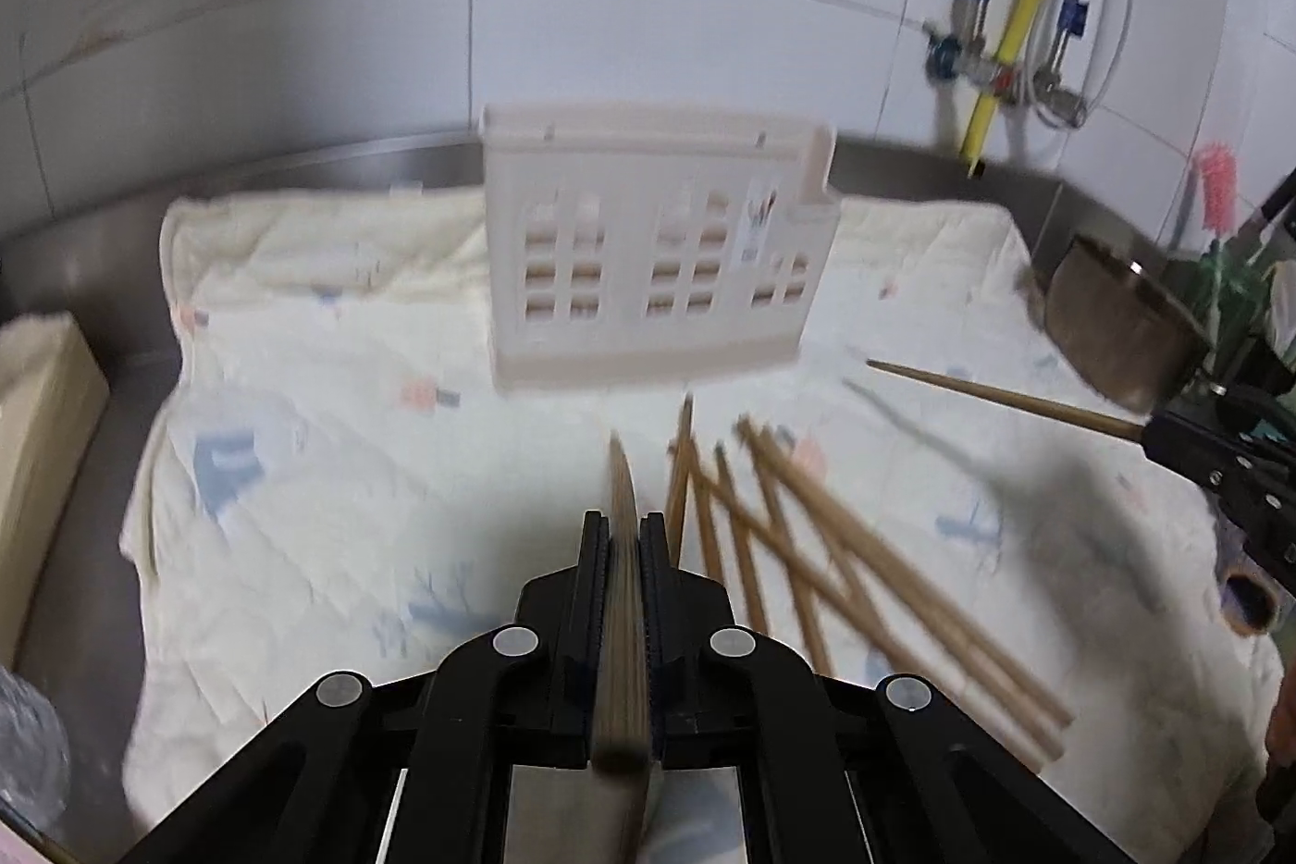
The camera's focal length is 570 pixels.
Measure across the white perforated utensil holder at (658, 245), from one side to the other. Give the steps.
Real size ≈ 14.4 cm
Edges: (659, 107), (668, 379)
Apparent size = √((668 - 659)² + (379 - 107)²) = 272 px
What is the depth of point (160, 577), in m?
0.174
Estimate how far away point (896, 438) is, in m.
0.292
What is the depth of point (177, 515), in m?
0.194
